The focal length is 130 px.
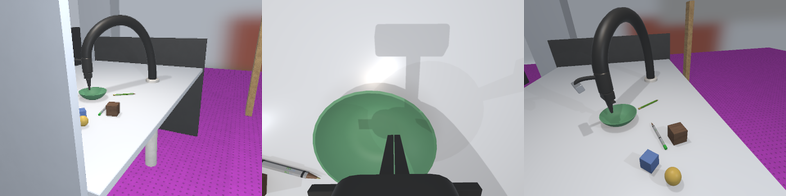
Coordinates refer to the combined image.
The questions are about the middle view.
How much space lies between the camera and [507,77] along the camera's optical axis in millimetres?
164

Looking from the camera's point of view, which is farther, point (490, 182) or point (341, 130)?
point (490, 182)

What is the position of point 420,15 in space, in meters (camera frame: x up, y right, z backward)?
(0.095, 0.032, -0.146)

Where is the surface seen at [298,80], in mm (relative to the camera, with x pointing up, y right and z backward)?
(23, -129, -173)

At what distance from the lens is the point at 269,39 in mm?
159

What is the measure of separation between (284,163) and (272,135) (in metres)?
0.06

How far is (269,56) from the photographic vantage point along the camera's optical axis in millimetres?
165

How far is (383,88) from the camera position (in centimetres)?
17.3

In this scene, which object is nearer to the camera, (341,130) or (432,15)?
(432,15)

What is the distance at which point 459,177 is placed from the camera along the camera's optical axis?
21.5 cm

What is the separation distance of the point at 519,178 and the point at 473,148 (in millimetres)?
105

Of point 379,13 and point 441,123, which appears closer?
point 379,13

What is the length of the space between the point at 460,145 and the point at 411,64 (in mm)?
145

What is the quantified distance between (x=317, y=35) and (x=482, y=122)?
0.25 metres

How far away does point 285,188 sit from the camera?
9.22 inches

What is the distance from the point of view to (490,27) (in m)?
0.15

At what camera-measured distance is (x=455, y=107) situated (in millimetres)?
178
